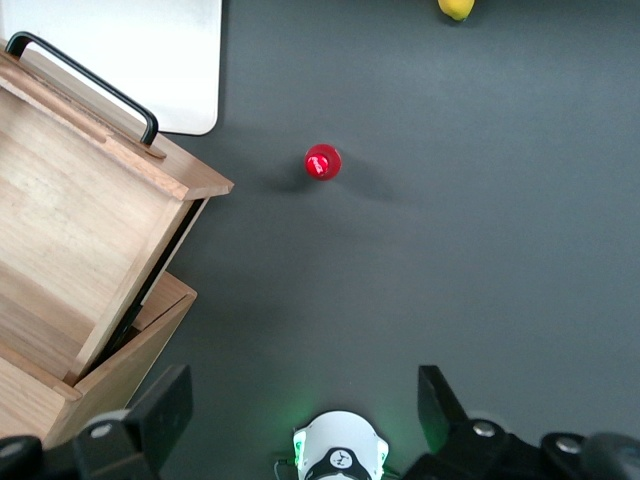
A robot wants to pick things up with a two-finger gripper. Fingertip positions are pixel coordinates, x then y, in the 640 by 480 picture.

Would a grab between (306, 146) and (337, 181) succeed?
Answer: Yes

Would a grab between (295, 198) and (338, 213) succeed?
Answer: No

